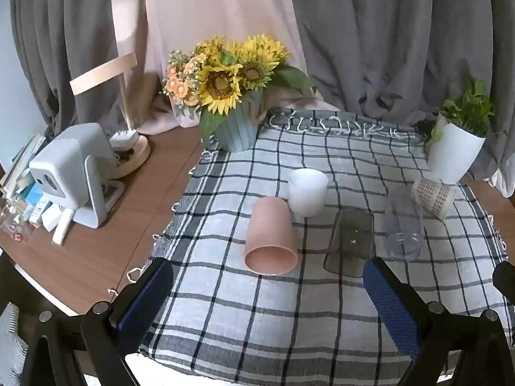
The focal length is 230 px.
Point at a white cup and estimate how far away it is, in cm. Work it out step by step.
Pixel: (307, 201)
Endpoints: (303, 216), (310, 168)
Size in pixels = sqrt((310 - 303)^2 + (216 - 168)^2) = 49 px
Physical size: about 8.6 cm
Depth = focal length * physical size / size in pixels = 230 * 8.6 / 49 = 40.4 cm
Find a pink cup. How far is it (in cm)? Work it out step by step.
Pixel: (271, 254)
Endpoints: (271, 197), (271, 275)
Size in pixels = 275 - 197 = 78 px
Physical size: about 12.1 cm
Depth = focal length * physical size / size in pixels = 230 * 12.1 / 78 = 35.7 cm
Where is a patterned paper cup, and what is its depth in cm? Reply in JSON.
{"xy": [436, 196], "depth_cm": 36.5}
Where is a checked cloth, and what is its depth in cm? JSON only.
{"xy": [307, 329], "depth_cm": 26.8}
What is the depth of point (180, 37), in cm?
46.0
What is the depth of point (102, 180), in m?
0.399
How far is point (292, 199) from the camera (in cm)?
39.0
